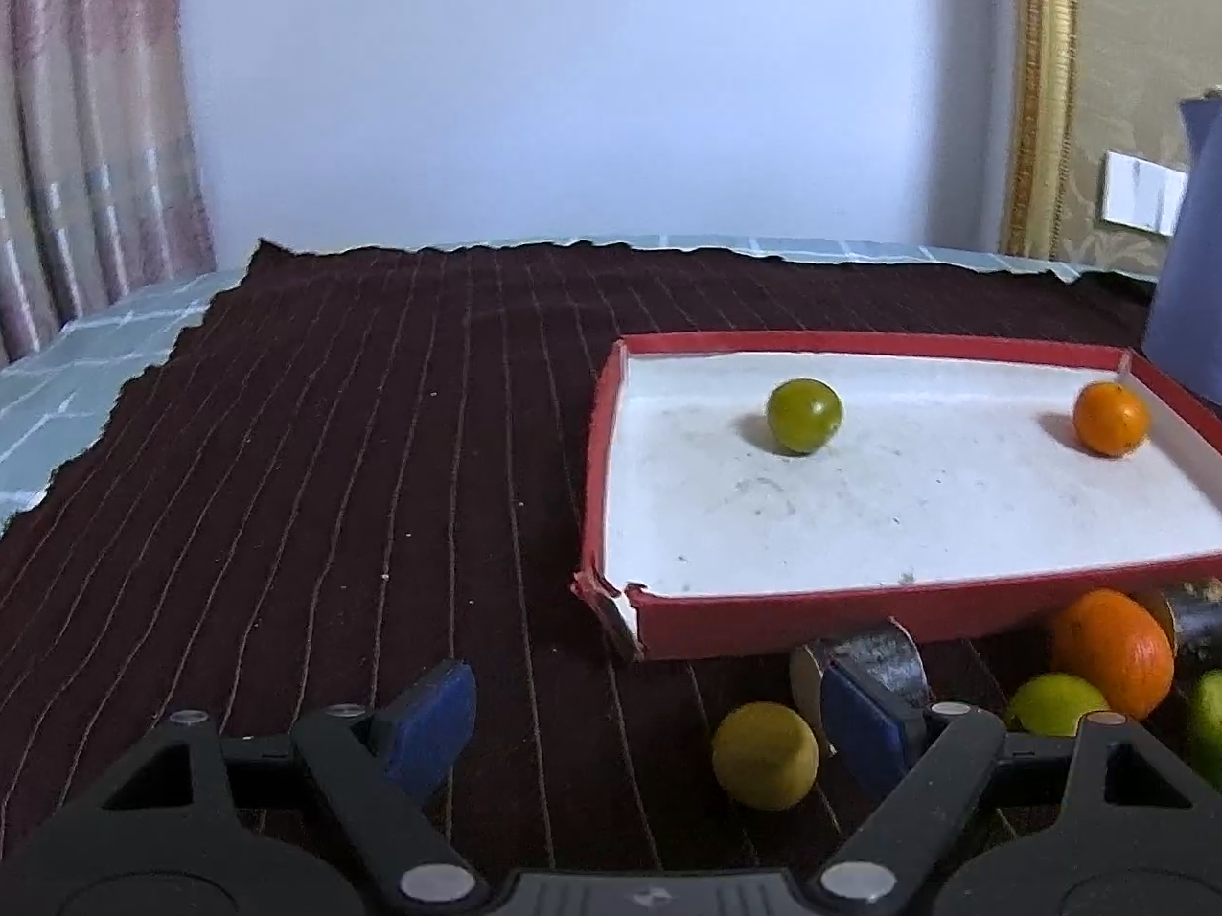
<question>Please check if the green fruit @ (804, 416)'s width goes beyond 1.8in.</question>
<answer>no</answer>
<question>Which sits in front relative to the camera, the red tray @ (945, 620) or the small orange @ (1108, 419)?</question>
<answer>Looks like the red tray.</answer>
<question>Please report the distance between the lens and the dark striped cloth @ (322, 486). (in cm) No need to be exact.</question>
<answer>The depth is 31cm.</answer>
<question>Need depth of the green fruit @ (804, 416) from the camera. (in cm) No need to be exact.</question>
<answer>31cm.</answer>
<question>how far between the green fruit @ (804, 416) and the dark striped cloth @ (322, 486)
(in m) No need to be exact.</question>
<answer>My estimate is 0.22m.</answer>
